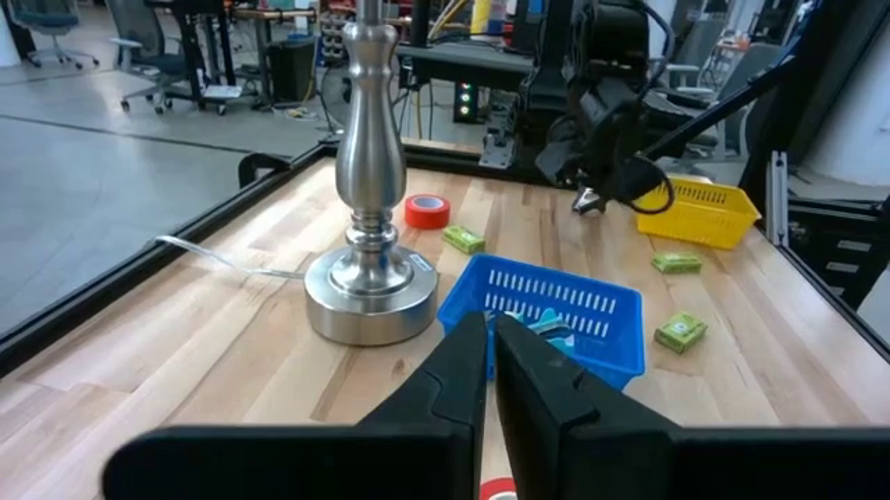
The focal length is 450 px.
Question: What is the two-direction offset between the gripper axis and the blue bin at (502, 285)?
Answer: right by 40 millimetres, down by 121 millimetres

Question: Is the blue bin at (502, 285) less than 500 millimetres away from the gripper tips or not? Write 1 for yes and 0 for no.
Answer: 1

